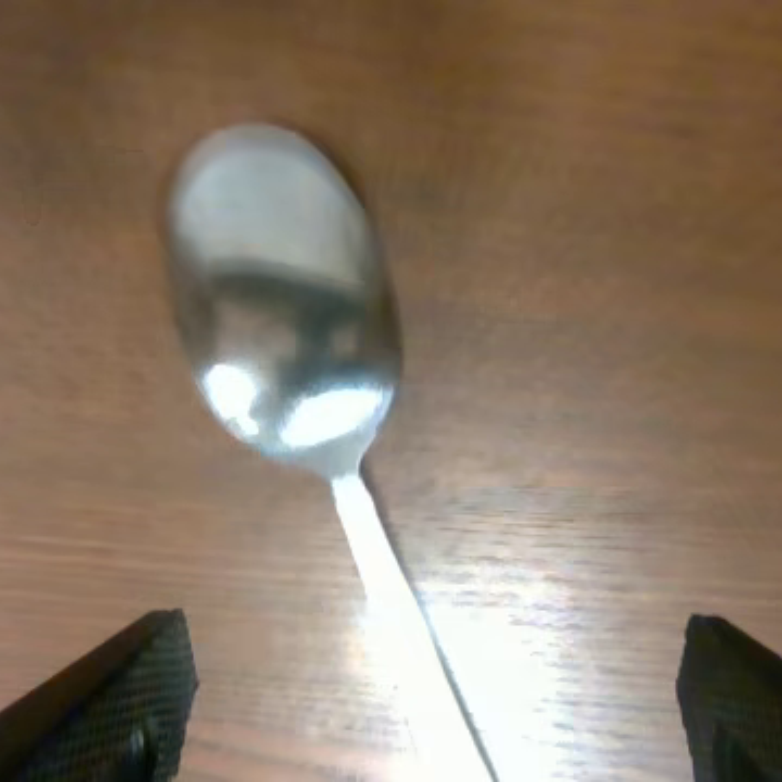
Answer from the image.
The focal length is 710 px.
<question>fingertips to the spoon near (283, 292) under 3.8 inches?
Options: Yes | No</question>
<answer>Yes</answer>
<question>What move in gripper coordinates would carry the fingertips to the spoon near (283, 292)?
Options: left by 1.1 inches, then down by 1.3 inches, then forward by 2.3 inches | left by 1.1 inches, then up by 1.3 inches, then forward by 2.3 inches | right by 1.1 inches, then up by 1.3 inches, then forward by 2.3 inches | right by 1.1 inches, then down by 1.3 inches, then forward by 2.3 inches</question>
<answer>left by 1.1 inches, then up by 1.3 inches, then forward by 2.3 inches</answer>
